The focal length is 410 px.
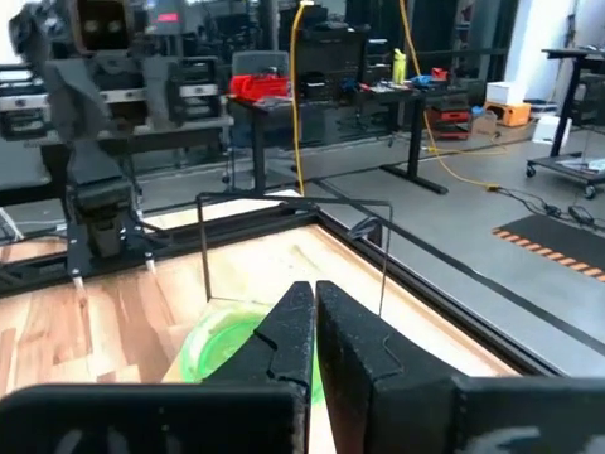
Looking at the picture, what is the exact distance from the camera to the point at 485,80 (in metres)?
5.246

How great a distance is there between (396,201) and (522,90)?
3.151 metres

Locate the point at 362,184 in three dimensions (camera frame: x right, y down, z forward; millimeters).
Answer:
(484, -344, 3369)

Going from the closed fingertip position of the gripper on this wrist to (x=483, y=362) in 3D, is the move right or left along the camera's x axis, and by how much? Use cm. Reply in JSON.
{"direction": "right", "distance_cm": 19.4}

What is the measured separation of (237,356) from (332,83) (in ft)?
7.952

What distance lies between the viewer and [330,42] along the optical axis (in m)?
2.274

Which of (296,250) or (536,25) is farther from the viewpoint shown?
(536,25)

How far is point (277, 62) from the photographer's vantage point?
296.2cm

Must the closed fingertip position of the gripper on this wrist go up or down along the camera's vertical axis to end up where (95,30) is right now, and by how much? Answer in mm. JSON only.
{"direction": "up", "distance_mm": 182}

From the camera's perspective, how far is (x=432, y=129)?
4593 millimetres

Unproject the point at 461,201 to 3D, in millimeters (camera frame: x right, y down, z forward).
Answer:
(1174, -191, 3086)

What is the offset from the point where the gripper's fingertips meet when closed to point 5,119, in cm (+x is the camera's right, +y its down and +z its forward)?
(-23.5, -10.3, 19.2)

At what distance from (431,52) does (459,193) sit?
2215mm

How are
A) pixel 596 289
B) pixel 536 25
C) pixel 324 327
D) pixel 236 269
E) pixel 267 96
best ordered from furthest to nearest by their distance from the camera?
pixel 536 25
pixel 267 96
pixel 596 289
pixel 236 269
pixel 324 327

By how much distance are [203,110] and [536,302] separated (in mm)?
2058

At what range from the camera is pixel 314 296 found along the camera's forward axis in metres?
0.093

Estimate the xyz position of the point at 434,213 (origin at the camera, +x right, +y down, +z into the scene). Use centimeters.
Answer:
(90.5, -9.1, 287.2)

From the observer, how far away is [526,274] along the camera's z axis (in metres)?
2.202

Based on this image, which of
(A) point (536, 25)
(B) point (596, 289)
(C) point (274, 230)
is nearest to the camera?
(C) point (274, 230)

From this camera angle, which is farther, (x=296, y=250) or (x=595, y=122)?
(x=595, y=122)

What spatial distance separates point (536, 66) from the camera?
5096mm

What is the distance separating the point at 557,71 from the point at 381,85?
367.7 cm

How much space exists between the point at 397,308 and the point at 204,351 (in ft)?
0.876

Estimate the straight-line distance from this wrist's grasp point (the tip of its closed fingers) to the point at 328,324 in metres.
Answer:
0.025

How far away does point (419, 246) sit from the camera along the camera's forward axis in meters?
2.461

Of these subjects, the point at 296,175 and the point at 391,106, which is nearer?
the point at 296,175

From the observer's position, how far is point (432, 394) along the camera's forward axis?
0.148ft
